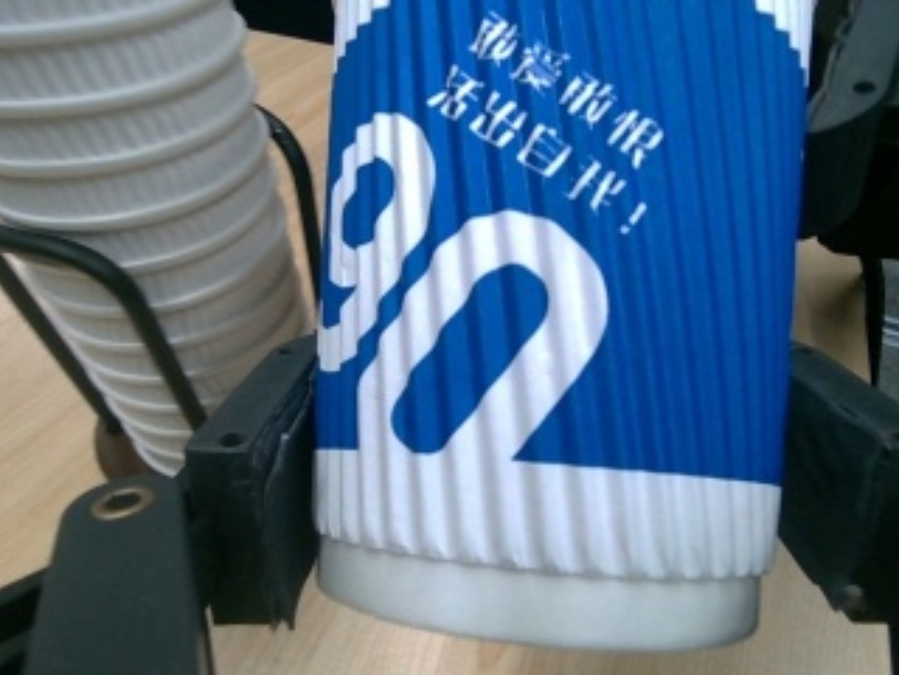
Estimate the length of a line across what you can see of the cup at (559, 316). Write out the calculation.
Real size ≈ 5.3 cm
Opposite edges: (323, 302), (786, 330)
Size in the image = √((786 - 323)² + (330 - 302)²) = 464 px
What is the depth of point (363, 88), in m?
0.068
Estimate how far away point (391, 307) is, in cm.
6.6
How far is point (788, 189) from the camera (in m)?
0.068
